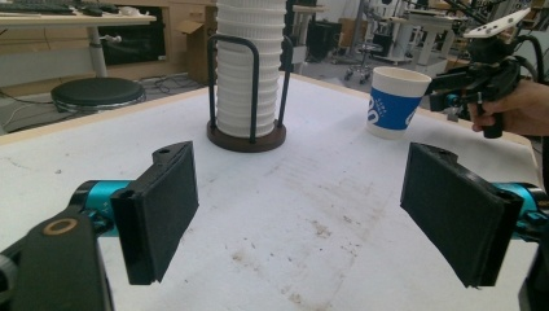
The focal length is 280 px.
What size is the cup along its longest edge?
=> Along its longest axis, the cup measures 10.8 cm.
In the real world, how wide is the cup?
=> In reality, the cup is 6.3 cm wide.
